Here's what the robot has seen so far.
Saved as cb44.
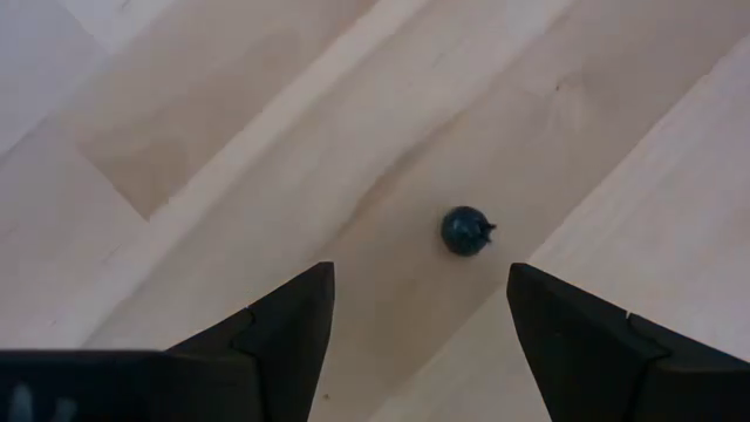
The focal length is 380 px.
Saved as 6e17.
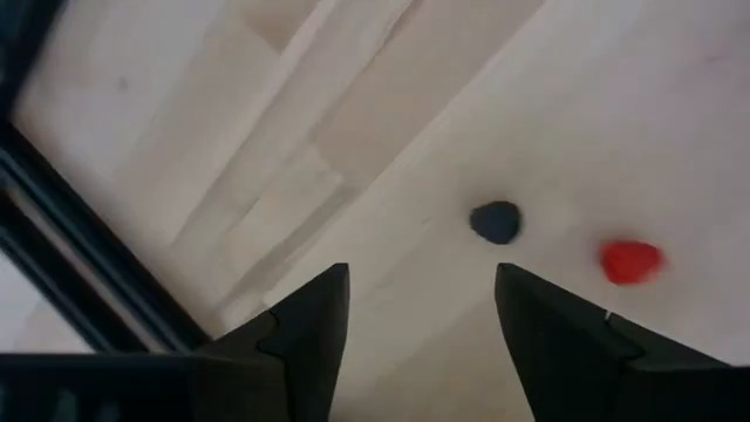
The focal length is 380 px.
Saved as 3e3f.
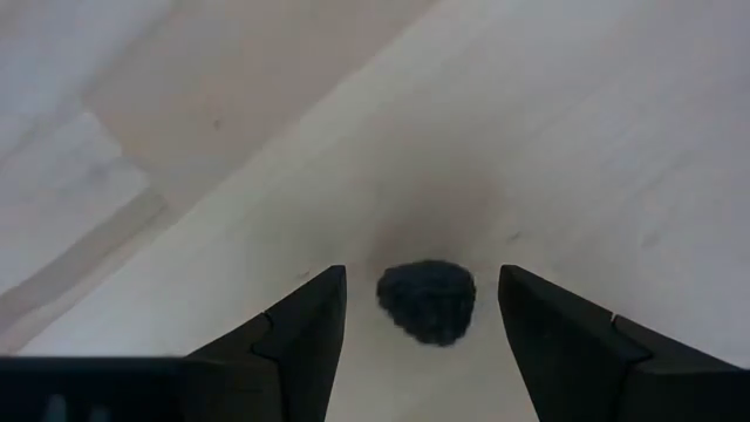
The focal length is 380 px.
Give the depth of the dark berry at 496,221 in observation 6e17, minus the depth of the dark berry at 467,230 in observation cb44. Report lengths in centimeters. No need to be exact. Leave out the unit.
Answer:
9
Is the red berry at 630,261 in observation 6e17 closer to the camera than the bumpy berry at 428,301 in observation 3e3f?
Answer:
Nope.
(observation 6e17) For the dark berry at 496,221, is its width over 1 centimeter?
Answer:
Yep.
